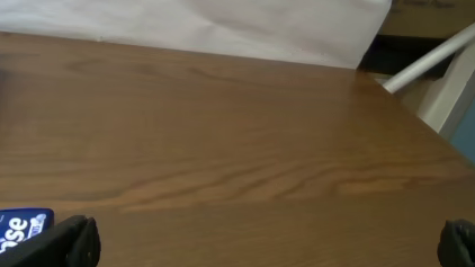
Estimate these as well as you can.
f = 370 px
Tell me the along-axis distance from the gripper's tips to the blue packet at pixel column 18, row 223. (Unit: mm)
105 millimeters.
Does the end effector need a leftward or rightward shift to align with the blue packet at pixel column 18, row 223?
Left.
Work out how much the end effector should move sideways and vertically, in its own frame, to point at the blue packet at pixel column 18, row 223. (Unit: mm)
175 millimeters left, then 114 millimeters down.
